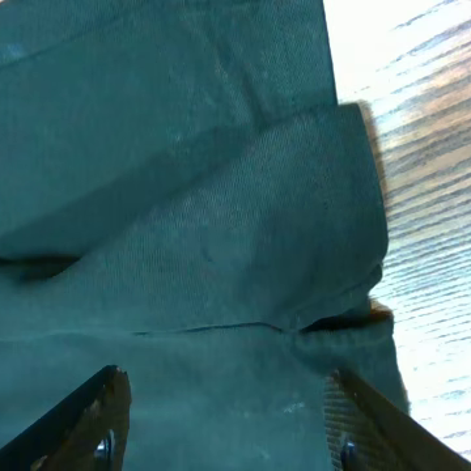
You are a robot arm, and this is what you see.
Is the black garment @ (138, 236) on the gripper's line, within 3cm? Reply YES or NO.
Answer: NO
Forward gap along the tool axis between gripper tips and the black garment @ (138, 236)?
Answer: 0.106m
